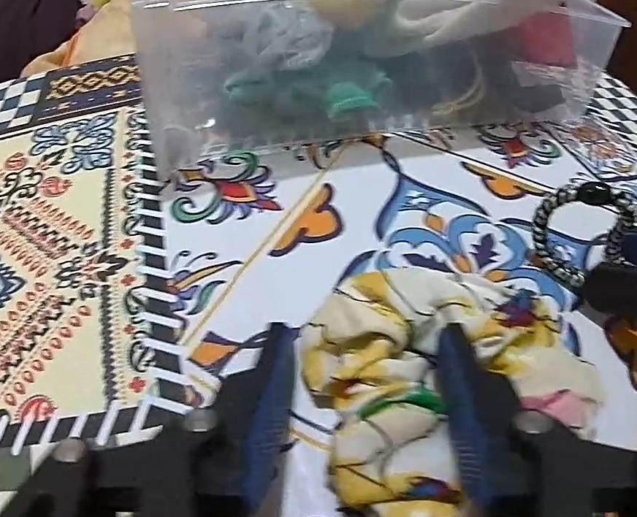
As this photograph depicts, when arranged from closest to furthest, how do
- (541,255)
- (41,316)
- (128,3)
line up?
(41,316), (541,255), (128,3)

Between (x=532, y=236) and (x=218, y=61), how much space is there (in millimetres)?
140

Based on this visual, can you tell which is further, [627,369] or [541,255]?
[541,255]

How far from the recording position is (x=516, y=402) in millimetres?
83

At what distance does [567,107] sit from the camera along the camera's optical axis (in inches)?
8.95

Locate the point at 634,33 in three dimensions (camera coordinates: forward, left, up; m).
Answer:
(1.541, -1.480, 1.053)

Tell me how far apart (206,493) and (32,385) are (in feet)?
0.281

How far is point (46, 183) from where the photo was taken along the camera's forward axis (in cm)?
17.9

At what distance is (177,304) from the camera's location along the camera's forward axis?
0.463ft

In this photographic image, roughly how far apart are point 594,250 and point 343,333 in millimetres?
118

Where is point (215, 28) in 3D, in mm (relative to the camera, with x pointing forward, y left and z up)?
(141, 38, 79)

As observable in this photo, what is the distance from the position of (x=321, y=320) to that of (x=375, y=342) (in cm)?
1.9

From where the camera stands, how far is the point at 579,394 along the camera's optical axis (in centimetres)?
9.9

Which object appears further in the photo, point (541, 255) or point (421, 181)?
point (421, 181)

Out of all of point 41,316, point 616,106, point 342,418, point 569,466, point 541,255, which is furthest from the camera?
point 616,106

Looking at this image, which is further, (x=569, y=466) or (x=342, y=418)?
(x=342, y=418)

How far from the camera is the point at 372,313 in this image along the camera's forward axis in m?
0.119

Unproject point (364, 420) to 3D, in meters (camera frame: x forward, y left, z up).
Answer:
(0.101, -0.010, -0.038)

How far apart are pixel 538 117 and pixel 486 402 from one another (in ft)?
0.669

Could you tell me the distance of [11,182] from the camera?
178 mm

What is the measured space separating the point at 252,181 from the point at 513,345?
0.120 m

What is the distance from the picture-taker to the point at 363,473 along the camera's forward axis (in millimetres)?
96

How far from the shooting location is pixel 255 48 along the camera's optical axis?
0.152 m
